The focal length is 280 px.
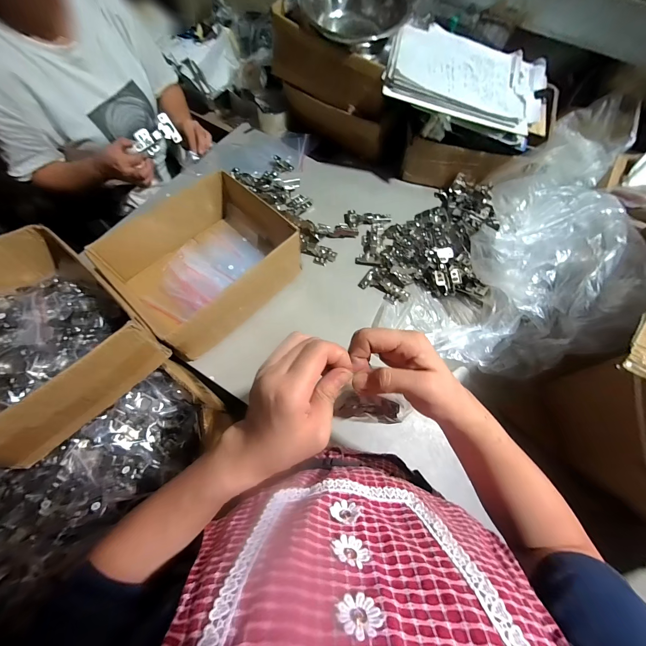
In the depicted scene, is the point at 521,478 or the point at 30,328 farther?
the point at 30,328

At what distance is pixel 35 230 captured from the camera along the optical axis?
1.665ft

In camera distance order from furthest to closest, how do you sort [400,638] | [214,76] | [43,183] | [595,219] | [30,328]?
1. [214,76]
2. [43,183]
3. [595,219]
4. [30,328]
5. [400,638]

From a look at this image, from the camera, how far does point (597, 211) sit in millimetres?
506

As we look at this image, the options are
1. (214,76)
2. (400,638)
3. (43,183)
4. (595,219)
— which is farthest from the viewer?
(214,76)

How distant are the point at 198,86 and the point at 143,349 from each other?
0.952 metres

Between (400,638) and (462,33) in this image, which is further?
(462,33)

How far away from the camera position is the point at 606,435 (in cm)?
47.8

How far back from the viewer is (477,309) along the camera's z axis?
2.097 ft

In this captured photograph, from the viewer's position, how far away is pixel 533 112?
642mm

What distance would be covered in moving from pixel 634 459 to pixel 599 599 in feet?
1.064

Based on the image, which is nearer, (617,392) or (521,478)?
(521,478)

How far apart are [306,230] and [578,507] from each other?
0.793 metres

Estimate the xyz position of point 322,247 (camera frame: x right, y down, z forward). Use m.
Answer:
(-0.001, -0.178, 0.674)

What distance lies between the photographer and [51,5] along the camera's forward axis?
573 mm

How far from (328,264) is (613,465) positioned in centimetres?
63.5

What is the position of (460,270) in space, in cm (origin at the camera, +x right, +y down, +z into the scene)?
(30.3, -11.6, 62.8)

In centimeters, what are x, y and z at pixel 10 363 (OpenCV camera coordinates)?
(-46.4, 6.0, 42.2)

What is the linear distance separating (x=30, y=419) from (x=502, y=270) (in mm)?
765

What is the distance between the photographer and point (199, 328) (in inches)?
19.96

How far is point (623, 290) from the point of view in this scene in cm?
46.6

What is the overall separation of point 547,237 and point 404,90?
0.415 metres

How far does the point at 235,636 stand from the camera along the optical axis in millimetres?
164
